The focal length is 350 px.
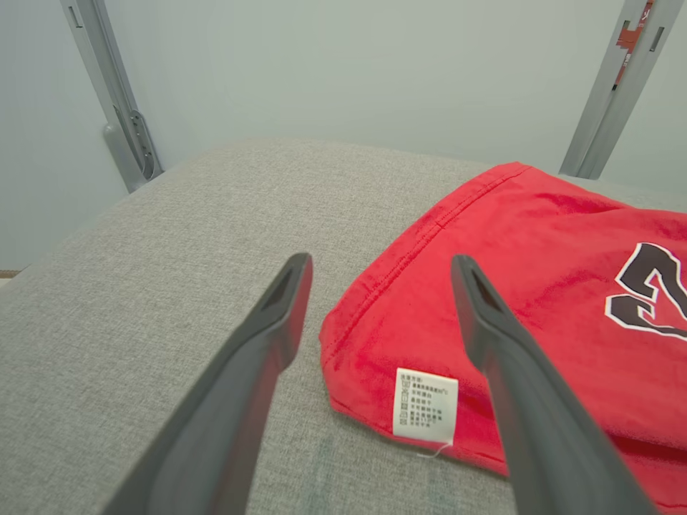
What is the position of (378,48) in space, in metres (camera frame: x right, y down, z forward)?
(0.063, -0.379, 0.606)

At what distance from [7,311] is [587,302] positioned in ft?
1.234

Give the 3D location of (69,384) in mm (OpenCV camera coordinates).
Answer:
(-145, 67, 191)

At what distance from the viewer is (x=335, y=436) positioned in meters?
0.164

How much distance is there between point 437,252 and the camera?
23.6 centimetres

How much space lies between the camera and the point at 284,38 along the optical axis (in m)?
0.652

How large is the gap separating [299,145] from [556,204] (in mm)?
292

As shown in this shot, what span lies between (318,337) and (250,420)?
0.406 ft

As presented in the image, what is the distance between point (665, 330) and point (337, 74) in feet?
2.142

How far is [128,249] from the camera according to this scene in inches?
10.86

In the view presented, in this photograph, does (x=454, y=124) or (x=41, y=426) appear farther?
(x=454, y=124)

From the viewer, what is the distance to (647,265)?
0.221m

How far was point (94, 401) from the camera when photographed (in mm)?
184

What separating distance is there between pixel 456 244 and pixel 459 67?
485 millimetres

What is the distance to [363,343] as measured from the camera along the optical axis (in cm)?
18.5

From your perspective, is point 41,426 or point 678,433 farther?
point 41,426

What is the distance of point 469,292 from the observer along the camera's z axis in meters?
0.087

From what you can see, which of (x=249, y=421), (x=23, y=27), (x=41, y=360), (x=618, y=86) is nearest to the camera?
(x=249, y=421)

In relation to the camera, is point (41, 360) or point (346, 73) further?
point (346, 73)

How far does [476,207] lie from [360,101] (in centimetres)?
49.0

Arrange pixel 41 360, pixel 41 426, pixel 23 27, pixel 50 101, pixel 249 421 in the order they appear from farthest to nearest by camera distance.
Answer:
pixel 50 101
pixel 23 27
pixel 41 360
pixel 41 426
pixel 249 421

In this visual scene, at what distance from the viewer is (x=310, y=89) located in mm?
697

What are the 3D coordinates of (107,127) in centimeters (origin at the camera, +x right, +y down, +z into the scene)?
(-51.0, -28.3, 76.9)
